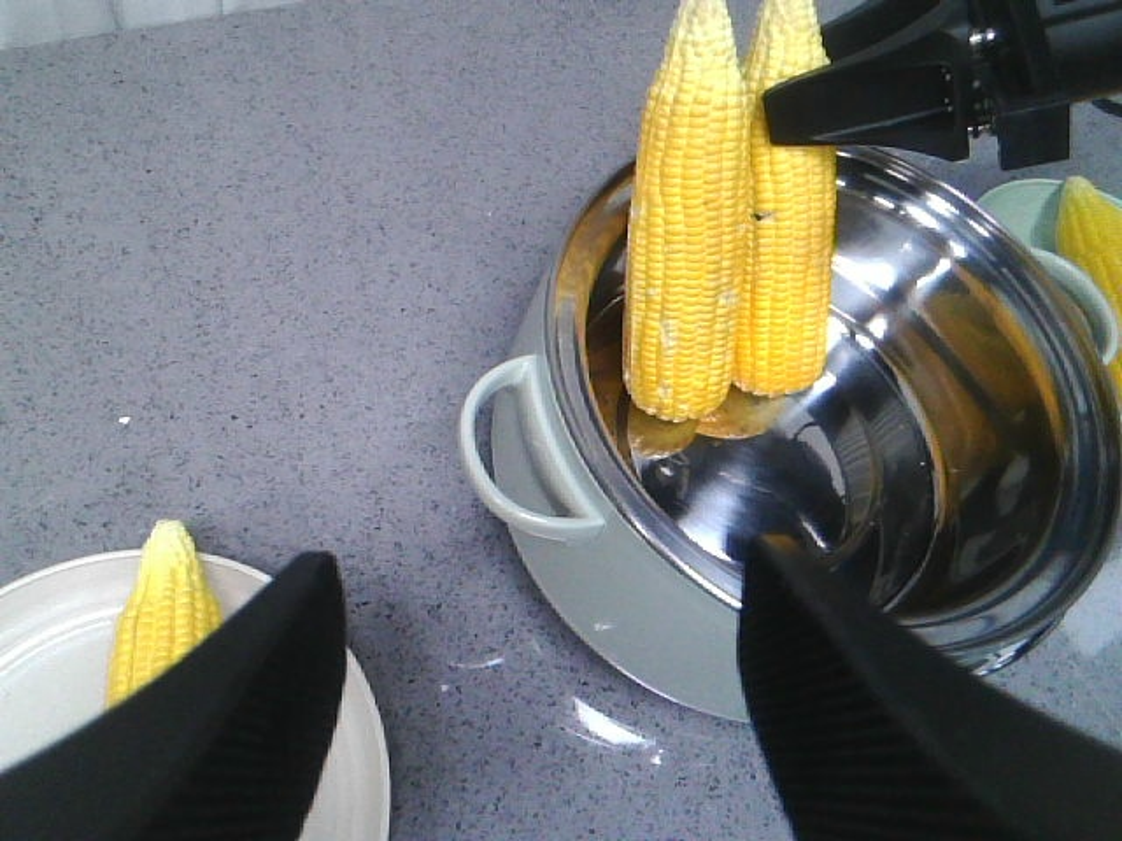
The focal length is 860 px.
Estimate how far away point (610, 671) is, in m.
0.403
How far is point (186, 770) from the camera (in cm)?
6.7
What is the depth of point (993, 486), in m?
0.374
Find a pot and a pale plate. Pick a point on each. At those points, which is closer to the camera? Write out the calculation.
Pot: pixel (949, 451), depth ≈ 40.4 cm
Pale plate: pixel (60, 612), depth ≈ 35.1 cm
Compare the depths: 35.1 < 40.4
Closer to the camera: pale plate
